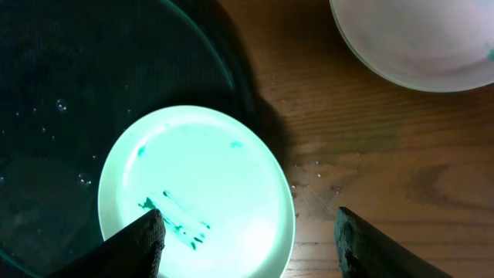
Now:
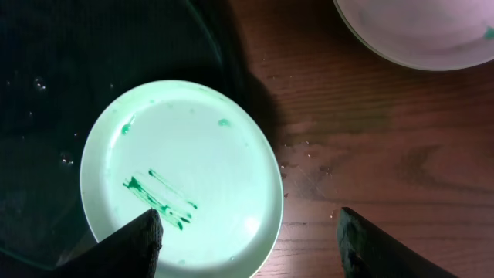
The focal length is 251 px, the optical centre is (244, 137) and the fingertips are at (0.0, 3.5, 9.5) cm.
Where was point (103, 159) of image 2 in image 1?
[120, 180]
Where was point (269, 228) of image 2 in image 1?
[282, 248]
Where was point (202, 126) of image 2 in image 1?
[214, 148]
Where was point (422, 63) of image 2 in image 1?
[426, 85]
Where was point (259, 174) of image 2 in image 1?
[271, 195]
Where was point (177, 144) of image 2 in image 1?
[191, 166]
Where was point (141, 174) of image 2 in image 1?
[156, 194]
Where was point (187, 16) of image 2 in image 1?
[200, 45]
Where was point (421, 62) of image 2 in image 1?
[426, 85]
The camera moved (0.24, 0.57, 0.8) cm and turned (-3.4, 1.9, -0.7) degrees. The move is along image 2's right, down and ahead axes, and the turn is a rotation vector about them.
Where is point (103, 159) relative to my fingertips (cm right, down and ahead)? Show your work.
Match in image 1: (120, 180)
Lens distortion: small
With the camera's turn undone = (120, 180) rotated by (3.4, -1.9, 0.7) degrees = (110, 164)
Parallax in x = 110 − 103 = 7 px, too small to triangulate
Estimated depth ≈ 23.1 cm
Right of the camera = (x − centre x) × depth ÷ focal length = (103 − 244) × 23.1 ÷ 251 = -13.0 cm
Down from the camera = (y − centre y) × depth ÷ focal length = (159 − 137) × 23.1 ÷ 251 = 2.0 cm
From the fingertips = (right, down, depth) − fingertips = (-13.0, 2.0, 23.1) − (0.0, 3.5, 9.5) = (-13.0, -1.5, 13.6) cm
If I closed now, would that point be between the fingertips? no
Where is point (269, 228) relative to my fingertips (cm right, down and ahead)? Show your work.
Match in image 1: (282, 248)
Lens distortion: small
With the camera's turn undone = (282, 248) rotated by (3.4, -1.9, 0.7) degrees = (271, 231)
Parallax in y = 231 − 228 = 3 px, too small to triangulate
Estimated depth ≈ 20.4 cm
Right of the camera = (x − centre x) × depth ÷ focal length = (269 − 244) × 20.4 ÷ 251 = 2.0 cm
Down from the camera = (y − centre y) × depth ÷ focal length = (228 − 137) × 20.4 ÷ 251 = 7.4 cm
From the fingertips = (right, down, depth) − fingertips = (2.0, 7.4, 20.4) − (0.0, 3.5, 9.5) = (2.0, 3.9, 10.9) cm
If I closed now, would that point be between the fingertips? no
